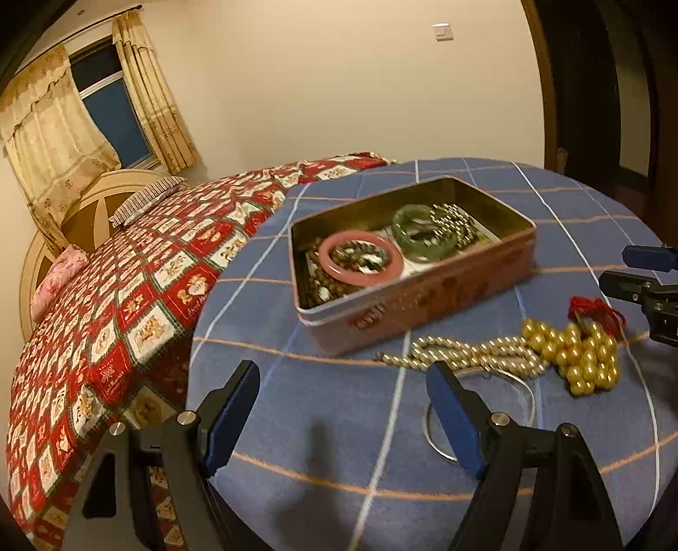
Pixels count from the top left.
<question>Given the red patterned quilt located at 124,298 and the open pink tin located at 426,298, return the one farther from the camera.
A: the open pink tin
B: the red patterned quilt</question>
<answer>B</answer>
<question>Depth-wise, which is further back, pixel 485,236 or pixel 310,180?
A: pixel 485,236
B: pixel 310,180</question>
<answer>B</answer>
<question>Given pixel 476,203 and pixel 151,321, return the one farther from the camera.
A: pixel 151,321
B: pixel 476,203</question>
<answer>A</answer>
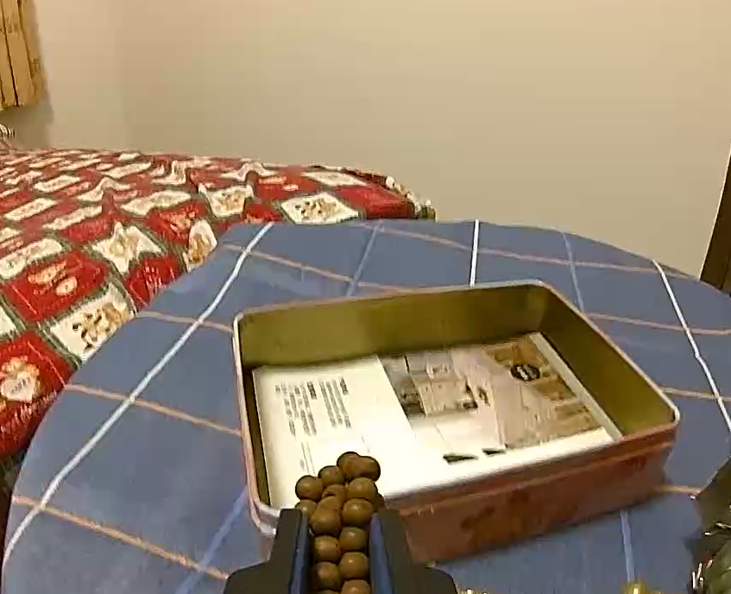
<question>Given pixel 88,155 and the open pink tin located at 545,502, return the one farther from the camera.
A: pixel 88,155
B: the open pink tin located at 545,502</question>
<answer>A</answer>
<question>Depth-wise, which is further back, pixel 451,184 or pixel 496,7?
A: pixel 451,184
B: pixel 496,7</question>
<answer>A</answer>
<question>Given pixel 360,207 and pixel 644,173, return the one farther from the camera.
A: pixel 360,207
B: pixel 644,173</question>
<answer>B</answer>
